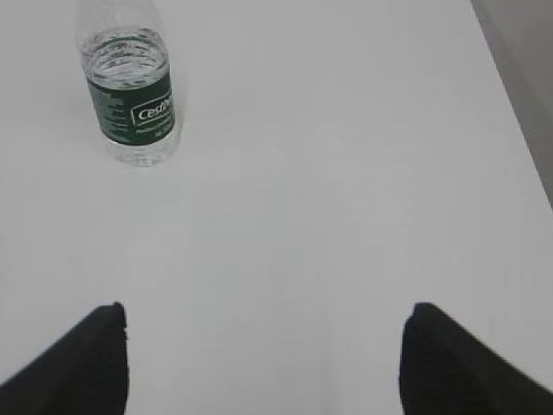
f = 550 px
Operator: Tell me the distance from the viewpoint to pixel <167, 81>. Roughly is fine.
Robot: I'd estimate 39 centimeters.
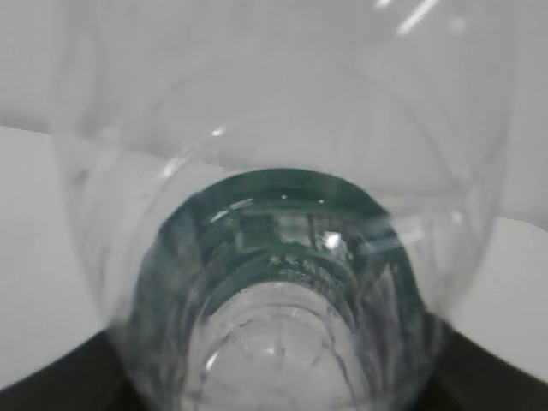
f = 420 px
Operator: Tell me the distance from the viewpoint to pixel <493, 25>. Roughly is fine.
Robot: I'd estimate 35 centimeters.
